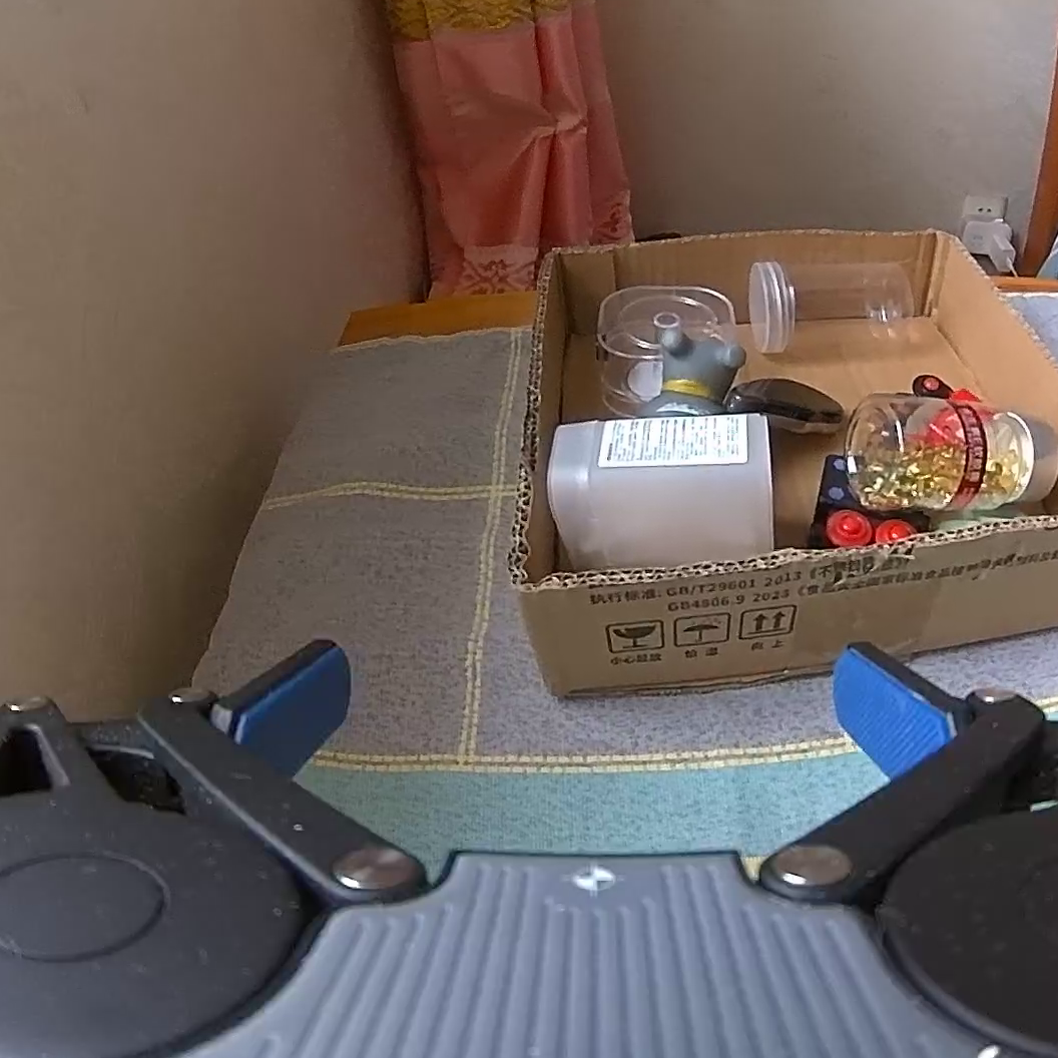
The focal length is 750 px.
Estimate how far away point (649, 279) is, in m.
0.43
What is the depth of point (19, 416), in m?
0.27
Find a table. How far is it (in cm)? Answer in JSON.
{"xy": [401, 522], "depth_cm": 37.1}
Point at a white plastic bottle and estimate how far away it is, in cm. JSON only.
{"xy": [660, 488], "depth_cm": 27.1}
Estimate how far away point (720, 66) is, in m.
0.97
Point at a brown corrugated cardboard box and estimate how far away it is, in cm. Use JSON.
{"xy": [801, 610], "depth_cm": 25.8}
